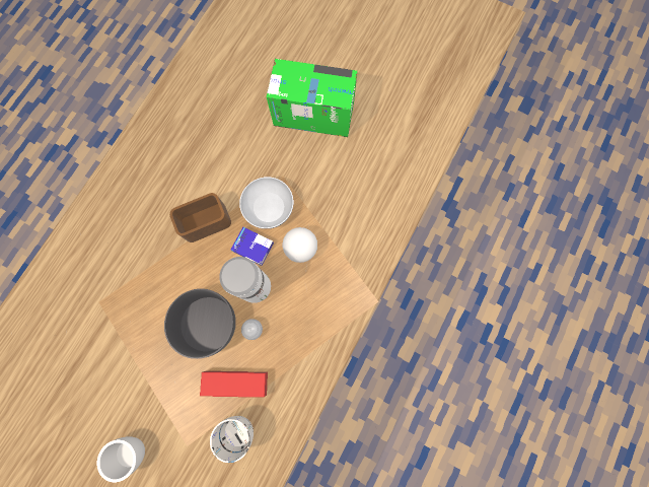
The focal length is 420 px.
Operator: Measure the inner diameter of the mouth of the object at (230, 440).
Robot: 5.3 centimetres.
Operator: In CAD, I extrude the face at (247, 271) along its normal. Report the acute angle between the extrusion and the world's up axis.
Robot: 1°.
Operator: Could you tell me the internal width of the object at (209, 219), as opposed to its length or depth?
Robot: 4.1 centimetres.
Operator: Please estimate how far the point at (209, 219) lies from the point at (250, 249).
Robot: 9.3 centimetres.
